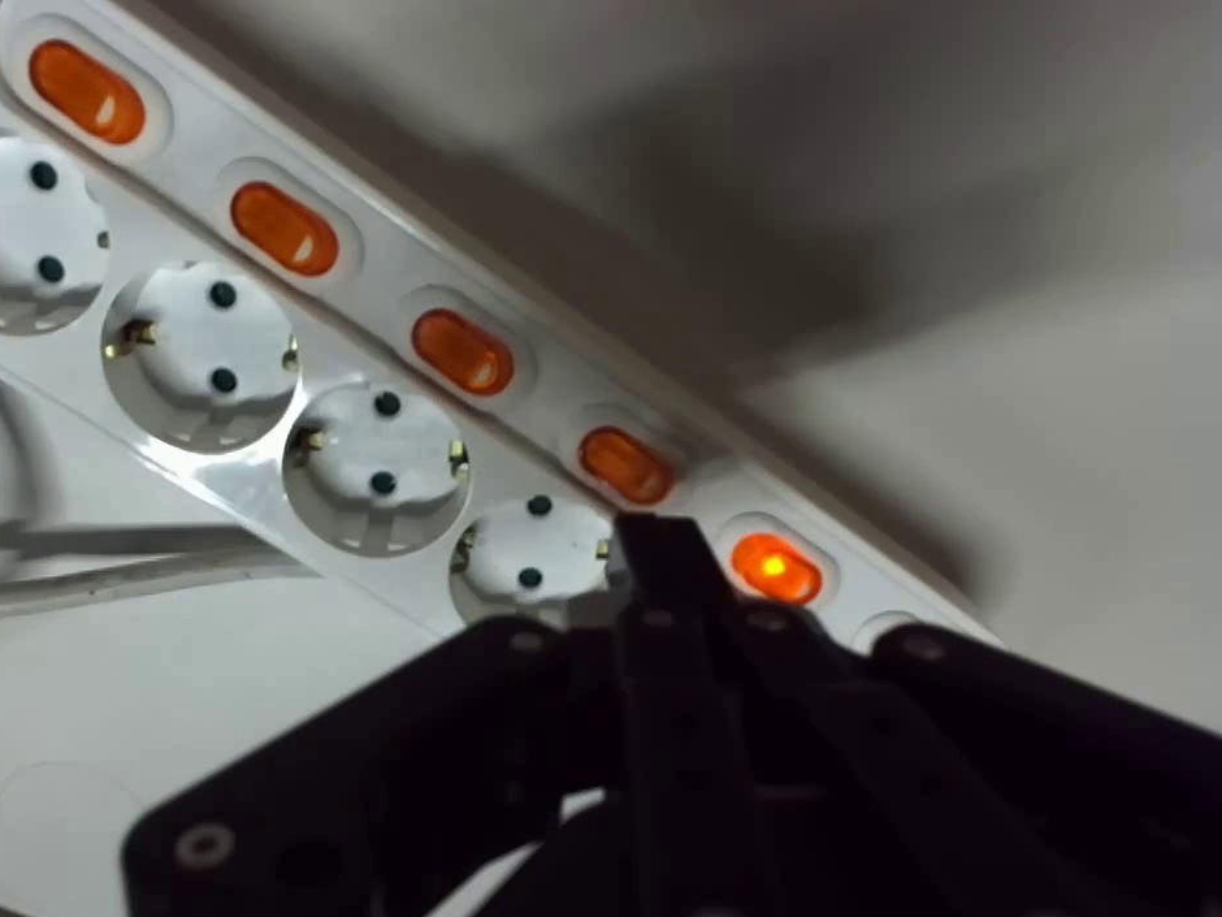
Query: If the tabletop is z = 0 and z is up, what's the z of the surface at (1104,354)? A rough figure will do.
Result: 0 mm
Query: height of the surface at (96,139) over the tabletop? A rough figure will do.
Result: 35 mm
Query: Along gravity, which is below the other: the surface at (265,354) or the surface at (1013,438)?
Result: the surface at (1013,438)
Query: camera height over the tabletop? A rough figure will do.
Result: 223 mm
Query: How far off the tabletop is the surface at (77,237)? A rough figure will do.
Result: 21 mm
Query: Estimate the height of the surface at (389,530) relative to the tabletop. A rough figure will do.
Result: 30 mm
